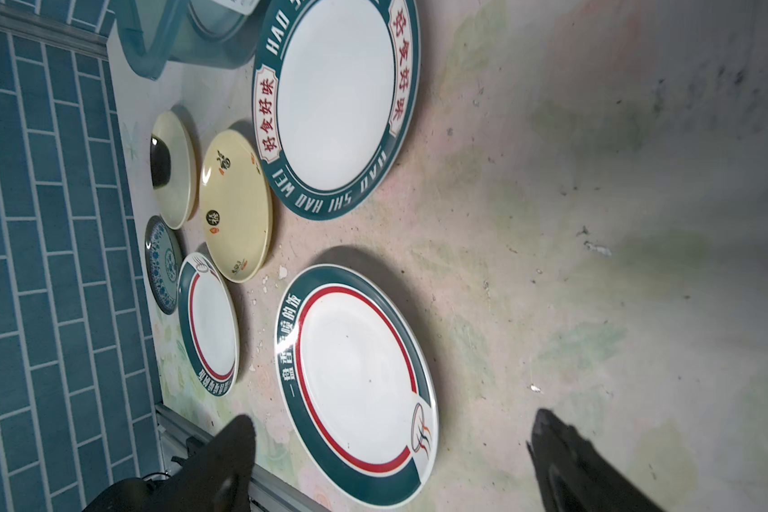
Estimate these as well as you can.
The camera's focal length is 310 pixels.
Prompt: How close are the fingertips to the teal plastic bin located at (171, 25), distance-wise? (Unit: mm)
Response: The teal plastic bin sits 294 mm from the gripper's fingertips.

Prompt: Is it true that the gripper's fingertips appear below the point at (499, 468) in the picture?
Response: No.

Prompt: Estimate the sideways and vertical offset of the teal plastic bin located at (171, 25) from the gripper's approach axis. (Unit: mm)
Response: To center the teal plastic bin located at (171, 25) on the tool axis, the gripper moves 162 mm left and 127 mm up.

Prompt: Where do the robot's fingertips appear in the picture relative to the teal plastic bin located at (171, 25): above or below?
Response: In the picture, the robot's fingertips are below the teal plastic bin located at (171, 25).

